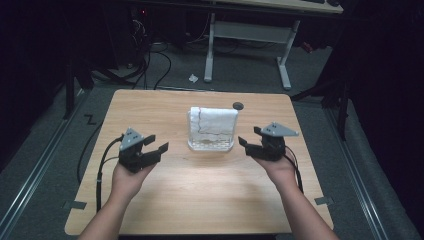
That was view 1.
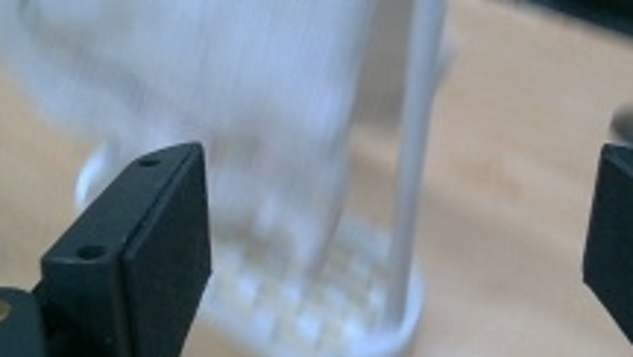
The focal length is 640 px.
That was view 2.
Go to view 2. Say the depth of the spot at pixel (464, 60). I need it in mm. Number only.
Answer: 401
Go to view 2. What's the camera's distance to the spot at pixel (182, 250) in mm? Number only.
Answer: 94
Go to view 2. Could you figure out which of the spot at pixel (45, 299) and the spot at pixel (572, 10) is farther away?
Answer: spot at pixel (572, 10)
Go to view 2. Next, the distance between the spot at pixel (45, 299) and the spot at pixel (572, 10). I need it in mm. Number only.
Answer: 1801
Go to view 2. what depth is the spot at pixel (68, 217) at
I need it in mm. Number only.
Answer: 309
